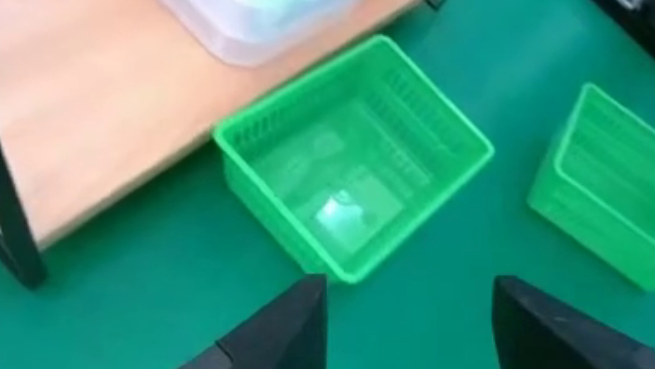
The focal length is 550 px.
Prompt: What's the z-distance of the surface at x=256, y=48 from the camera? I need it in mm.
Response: 324

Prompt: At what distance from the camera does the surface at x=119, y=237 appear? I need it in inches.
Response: 12.4

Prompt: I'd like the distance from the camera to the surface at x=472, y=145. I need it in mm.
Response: 368

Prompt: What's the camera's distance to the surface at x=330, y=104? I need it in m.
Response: 0.389

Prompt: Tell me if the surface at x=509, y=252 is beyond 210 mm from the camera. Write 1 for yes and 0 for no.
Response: 1

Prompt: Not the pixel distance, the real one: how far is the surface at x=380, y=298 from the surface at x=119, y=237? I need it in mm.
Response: 159

